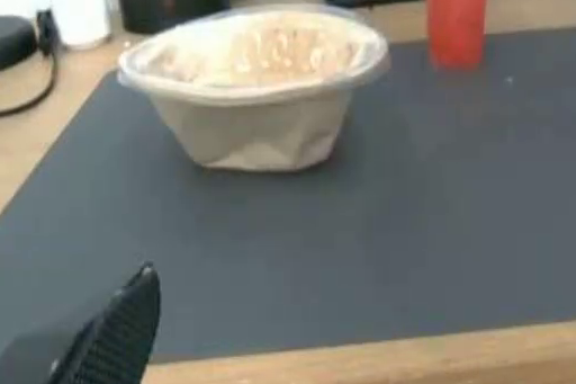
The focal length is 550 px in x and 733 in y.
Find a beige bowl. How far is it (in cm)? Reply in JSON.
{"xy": [271, 65], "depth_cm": 48.4}
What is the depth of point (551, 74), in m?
0.539
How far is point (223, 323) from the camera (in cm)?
31.0
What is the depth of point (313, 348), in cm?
29.2
